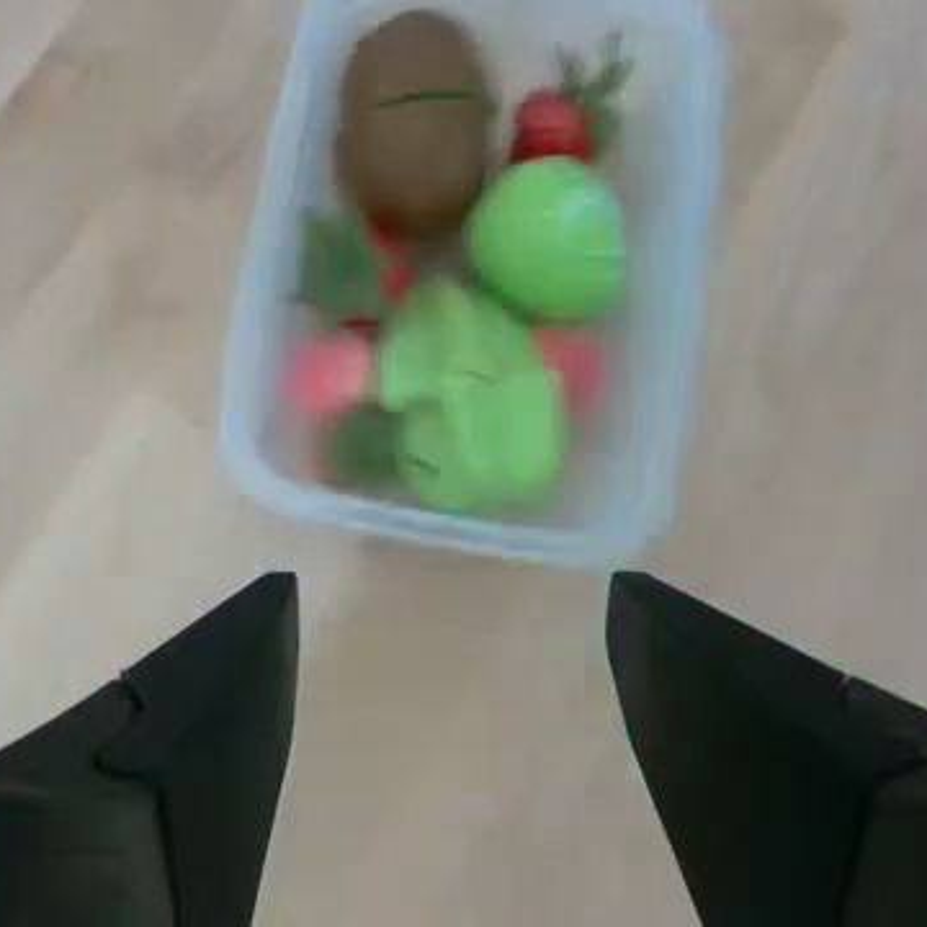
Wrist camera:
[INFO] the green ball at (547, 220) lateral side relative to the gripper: right
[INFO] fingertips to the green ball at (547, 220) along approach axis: 5.7 in
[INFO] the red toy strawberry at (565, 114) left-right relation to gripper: right
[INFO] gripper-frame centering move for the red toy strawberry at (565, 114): right by 1.7 in and up by 2.8 in
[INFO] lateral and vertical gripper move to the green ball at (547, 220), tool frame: right by 1.3 in and up by 1.7 in
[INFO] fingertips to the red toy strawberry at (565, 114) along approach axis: 7.0 in
